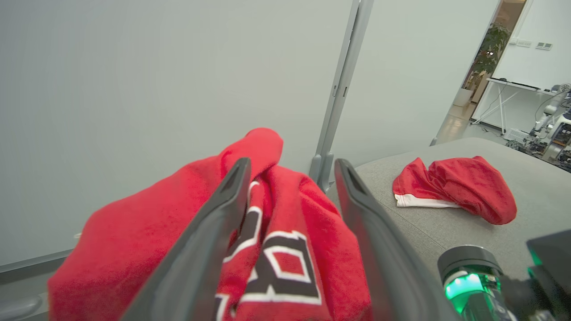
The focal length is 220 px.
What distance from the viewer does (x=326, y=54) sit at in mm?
651

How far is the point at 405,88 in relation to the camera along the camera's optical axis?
96.4 centimetres

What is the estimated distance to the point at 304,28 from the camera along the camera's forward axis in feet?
1.872

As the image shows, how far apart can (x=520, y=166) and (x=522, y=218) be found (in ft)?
1.458

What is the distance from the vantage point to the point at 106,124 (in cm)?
42.5

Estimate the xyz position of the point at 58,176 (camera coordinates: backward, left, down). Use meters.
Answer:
(-0.416, 0.461, 0.049)

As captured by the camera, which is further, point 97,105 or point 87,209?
point 87,209

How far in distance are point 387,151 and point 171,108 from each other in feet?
3.418

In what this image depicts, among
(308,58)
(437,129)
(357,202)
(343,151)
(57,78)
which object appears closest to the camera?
(357,202)

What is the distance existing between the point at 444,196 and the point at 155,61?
25.55 inches

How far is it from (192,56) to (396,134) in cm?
101.2

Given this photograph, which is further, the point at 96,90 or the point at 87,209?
the point at 87,209

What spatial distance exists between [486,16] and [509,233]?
125.9 centimetres

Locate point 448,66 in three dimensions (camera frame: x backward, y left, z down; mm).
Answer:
(-1090, -819, -439)

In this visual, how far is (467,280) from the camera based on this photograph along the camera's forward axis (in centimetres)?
14.9

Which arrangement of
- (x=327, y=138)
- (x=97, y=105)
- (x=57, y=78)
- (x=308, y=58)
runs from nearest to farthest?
1. (x=57, y=78)
2. (x=97, y=105)
3. (x=308, y=58)
4. (x=327, y=138)

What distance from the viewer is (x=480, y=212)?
1.318 feet

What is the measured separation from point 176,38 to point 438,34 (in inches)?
40.89

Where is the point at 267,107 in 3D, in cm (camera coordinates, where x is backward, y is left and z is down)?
(-62.2, 5.4, -12.9)

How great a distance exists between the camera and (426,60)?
3.131 ft

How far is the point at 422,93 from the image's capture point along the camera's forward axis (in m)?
1.067

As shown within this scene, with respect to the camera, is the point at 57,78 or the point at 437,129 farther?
the point at 437,129

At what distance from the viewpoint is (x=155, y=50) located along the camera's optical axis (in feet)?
1.358
